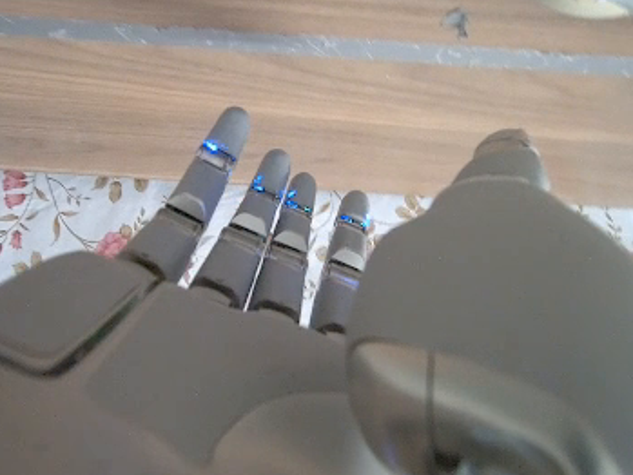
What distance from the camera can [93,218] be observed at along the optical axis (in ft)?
1.48

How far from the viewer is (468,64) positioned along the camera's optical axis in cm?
28.8

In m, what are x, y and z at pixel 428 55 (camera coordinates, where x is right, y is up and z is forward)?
(0.076, 0.116, 0.278)

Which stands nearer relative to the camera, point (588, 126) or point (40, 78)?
point (40, 78)

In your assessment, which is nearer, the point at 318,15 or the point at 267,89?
the point at 318,15

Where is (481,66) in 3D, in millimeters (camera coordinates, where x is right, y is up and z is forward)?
(115, 113, 291)

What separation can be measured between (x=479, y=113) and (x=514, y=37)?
89 mm

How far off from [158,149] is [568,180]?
463 mm

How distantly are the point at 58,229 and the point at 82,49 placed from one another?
10.06 inches

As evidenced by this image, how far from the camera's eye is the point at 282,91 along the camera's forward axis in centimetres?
31.4

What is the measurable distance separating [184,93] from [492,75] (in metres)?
0.23

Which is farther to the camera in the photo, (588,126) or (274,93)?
(588,126)

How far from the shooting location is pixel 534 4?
0.24 m

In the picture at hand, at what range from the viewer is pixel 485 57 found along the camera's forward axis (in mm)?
281

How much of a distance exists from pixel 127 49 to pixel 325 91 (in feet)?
0.49

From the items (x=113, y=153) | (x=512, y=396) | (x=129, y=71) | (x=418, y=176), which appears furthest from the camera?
(x=418, y=176)

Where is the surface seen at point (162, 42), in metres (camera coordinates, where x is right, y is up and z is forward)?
(-0.105, 0.122, 0.258)

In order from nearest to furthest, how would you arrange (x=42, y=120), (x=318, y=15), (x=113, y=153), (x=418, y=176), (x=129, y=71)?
1. (x=318, y=15)
2. (x=129, y=71)
3. (x=42, y=120)
4. (x=113, y=153)
5. (x=418, y=176)

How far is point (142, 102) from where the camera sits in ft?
1.06

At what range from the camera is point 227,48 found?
265 mm

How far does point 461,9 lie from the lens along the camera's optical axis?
24.1cm

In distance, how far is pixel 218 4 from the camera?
231 mm
